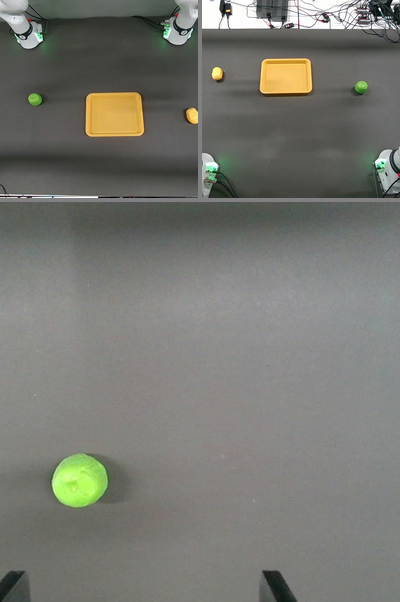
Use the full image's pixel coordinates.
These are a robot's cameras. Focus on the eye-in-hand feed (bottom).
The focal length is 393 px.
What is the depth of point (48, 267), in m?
0.533
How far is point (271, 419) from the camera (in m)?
0.575
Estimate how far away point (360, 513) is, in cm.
60.6
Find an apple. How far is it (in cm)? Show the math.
Position in the image: (79, 478)
Edges: (59, 501), (99, 461)
Size in pixels = sqrt((99 - 59)**2 + (501 - 461)**2) = 57 px
Physical size ~ 8.0 cm
Distance from the camera = focal length * physical size / size in pixels = 393 * 8.0 / 57 = 55.2 cm
